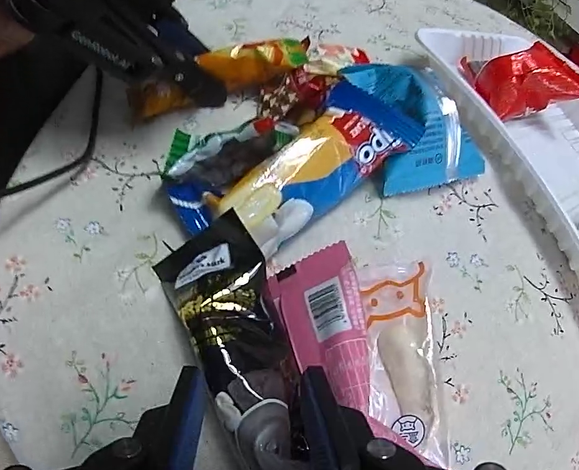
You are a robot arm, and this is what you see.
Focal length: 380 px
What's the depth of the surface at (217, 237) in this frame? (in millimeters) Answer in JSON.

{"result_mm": 154}

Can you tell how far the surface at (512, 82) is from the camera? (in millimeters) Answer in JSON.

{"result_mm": 228}

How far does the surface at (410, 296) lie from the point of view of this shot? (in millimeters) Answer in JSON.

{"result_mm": 166}

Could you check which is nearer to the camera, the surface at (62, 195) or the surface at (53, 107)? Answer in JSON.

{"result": "surface at (62, 195)"}

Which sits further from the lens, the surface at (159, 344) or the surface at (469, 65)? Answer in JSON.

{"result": "surface at (469, 65)"}

